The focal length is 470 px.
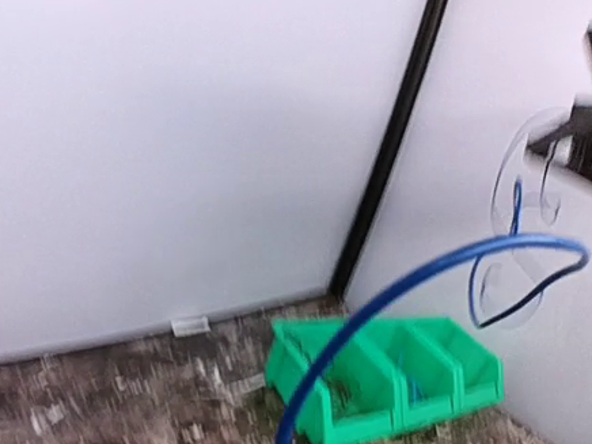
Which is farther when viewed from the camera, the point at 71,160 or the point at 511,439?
the point at 511,439

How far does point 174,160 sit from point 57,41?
21.5 centimetres

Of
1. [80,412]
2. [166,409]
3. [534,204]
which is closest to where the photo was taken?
[80,412]

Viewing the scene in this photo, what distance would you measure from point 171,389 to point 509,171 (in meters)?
0.632

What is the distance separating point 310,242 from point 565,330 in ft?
1.592

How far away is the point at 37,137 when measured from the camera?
0.419 meters

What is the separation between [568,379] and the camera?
0.674 m

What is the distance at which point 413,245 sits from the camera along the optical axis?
2.873 ft

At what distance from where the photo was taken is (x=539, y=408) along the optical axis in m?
0.704

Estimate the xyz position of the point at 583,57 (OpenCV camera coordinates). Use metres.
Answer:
(0.477, -0.268, 0.638)

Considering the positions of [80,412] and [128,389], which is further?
[128,389]

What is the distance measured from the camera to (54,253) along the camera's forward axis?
0.488 m

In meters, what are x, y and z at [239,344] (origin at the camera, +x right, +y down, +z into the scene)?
(-0.082, 0.181, 0.671)

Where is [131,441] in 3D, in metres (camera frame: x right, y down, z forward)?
(-0.172, 0.233, 0.433)

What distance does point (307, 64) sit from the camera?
65.7 cm

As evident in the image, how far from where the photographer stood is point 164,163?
1.816ft

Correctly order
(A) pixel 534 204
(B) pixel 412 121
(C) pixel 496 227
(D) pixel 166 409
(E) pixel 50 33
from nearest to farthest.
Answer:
(E) pixel 50 33
(D) pixel 166 409
(A) pixel 534 204
(C) pixel 496 227
(B) pixel 412 121

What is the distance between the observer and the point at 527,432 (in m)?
0.638

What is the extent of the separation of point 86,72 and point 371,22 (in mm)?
478

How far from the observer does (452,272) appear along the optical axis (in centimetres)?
82.0

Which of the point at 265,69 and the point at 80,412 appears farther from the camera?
the point at 265,69

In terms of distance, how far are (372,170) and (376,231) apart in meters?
0.123

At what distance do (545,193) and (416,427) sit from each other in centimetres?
43.2
